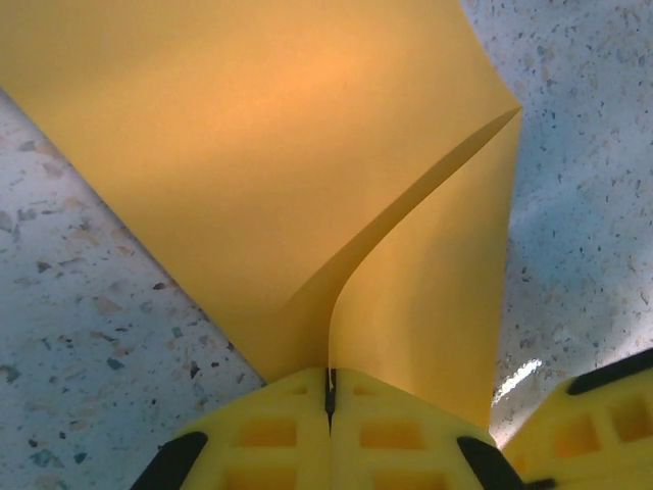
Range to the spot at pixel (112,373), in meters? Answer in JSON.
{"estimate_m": 0.079}
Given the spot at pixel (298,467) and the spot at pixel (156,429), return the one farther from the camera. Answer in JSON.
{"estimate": "spot at pixel (156,429)"}
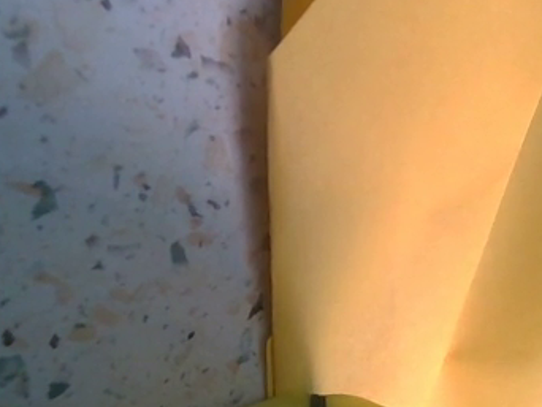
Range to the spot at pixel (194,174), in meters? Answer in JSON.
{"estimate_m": 0.070}
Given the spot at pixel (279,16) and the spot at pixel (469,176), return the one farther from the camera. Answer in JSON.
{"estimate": "spot at pixel (469,176)"}
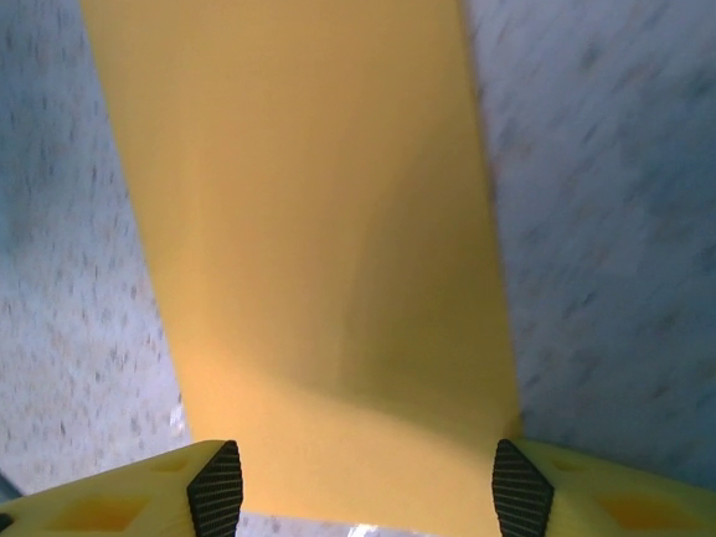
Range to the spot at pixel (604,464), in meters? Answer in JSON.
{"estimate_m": 0.075}
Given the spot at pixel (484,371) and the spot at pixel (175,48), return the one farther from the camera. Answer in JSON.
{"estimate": "spot at pixel (175,48)"}
